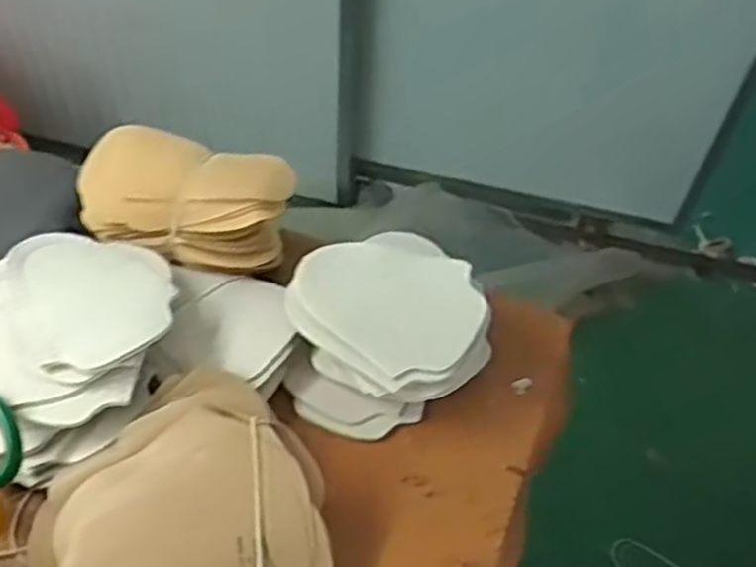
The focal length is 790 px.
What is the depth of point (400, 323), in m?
0.514
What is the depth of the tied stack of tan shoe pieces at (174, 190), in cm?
58.3
